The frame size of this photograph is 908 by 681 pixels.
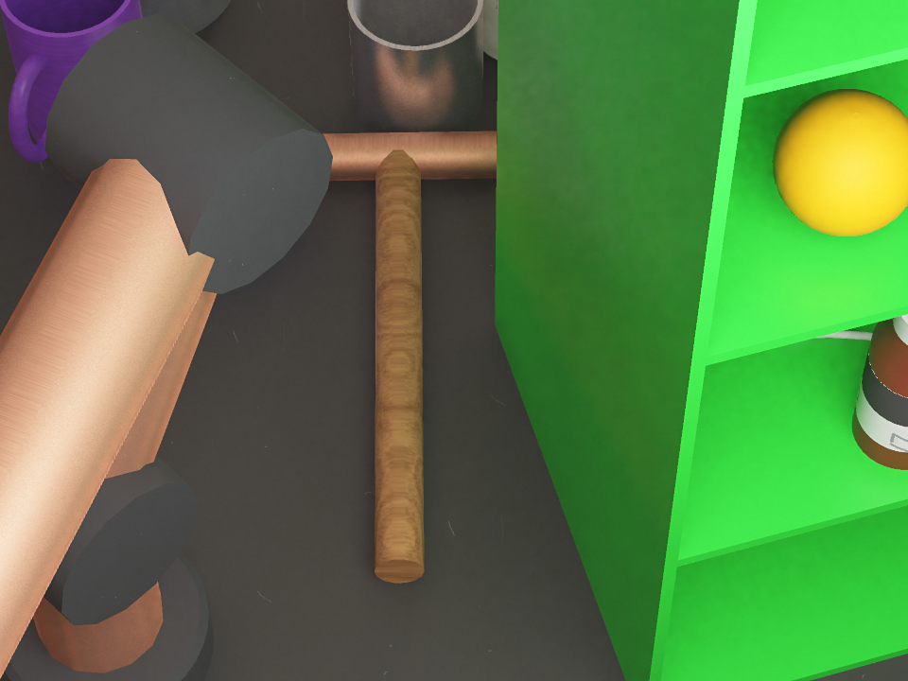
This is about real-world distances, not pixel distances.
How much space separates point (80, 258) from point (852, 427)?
361 mm

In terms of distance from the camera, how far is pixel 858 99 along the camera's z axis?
92.2 centimetres

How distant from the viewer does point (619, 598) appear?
1.169m

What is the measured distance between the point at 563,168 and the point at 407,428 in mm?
243

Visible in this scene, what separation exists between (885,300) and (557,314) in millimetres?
242

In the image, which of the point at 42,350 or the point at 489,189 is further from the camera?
the point at 489,189

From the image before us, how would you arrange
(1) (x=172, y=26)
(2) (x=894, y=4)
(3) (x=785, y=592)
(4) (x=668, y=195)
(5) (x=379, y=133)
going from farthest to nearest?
(5) (x=379, y=133) → (3) (x=785, y=592) → (1) (x=172, y=26) → (4) (x=668, y=195) → (2) (x=894, y=4)

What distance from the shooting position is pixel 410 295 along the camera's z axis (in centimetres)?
130.7

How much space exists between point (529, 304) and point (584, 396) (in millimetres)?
92

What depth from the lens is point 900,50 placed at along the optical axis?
2.627ft

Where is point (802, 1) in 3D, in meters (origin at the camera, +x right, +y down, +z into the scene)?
(0.116, -0.113, 0.812)

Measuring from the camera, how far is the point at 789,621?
1.217 m

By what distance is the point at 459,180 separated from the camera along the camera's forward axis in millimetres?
1380

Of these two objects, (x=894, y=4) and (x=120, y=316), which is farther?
(x=120, y=316)

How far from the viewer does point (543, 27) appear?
40.61 inches

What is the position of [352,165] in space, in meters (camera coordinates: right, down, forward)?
(-0.057, -0.098, 1.361)

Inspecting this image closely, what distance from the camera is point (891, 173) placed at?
915 mm

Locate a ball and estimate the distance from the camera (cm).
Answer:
(844, 162), 91.1 cm
